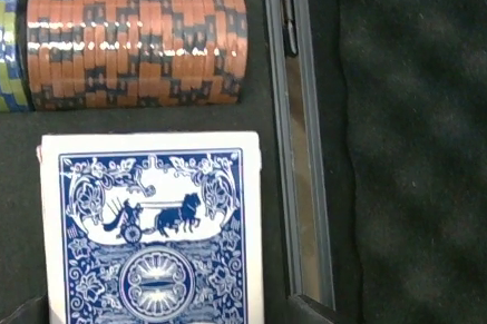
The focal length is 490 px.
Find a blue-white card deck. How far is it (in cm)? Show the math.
Location: (151, 196)
Edges: (48, 288), (261, 279)
Size in pixels = √((261 − 48)² + (288 − 279)²) = 213 px
Actual size ≈ 6.5 cm
Distance = focal length × actual size / size in pixels = 490 × 6.5 / 213 = 15.0 cm
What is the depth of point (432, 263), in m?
0.152
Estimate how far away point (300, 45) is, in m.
0.166
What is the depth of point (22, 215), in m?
0.155
